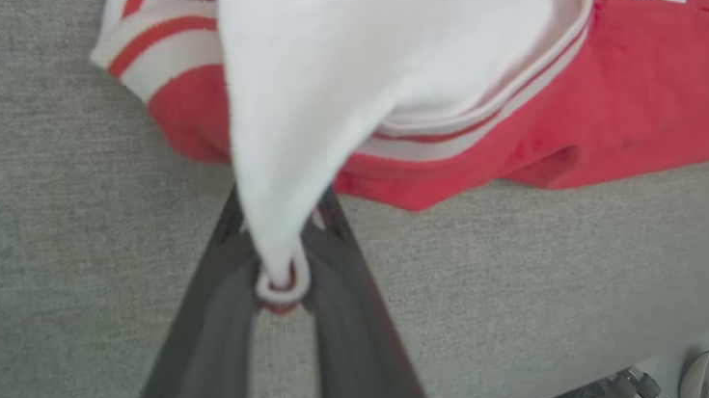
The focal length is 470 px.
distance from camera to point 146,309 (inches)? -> 4.9 inches.
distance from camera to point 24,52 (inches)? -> 3.8 inches.
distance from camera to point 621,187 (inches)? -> 8.5 inches.
